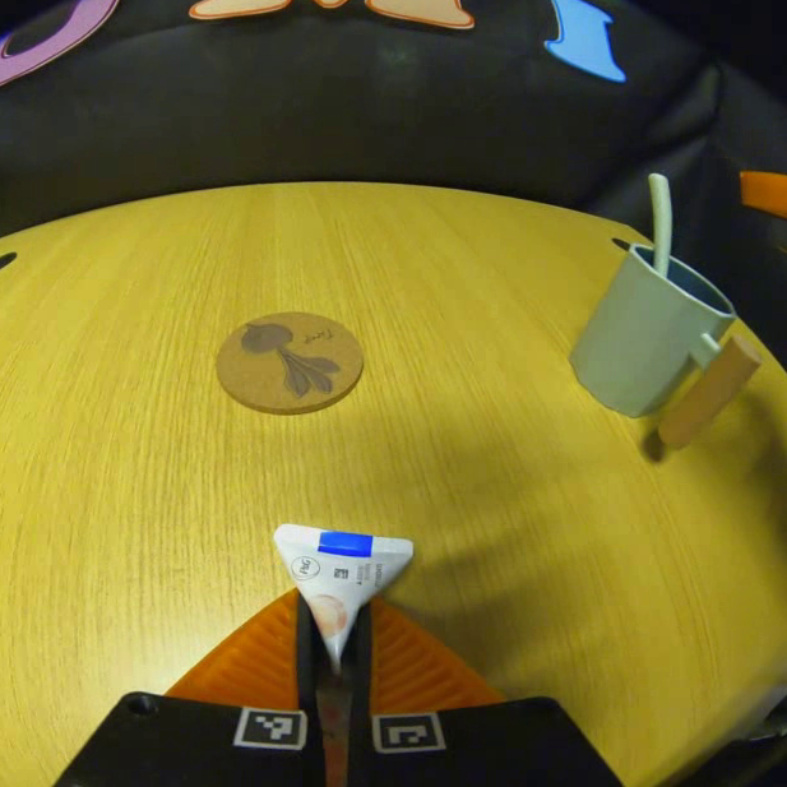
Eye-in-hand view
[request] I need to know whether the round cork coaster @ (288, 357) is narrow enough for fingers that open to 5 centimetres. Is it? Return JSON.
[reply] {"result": false}
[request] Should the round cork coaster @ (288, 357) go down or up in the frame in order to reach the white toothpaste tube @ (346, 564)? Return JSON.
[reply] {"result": "down"}
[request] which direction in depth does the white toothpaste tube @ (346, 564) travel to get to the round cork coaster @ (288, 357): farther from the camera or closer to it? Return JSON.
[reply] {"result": "farther"}
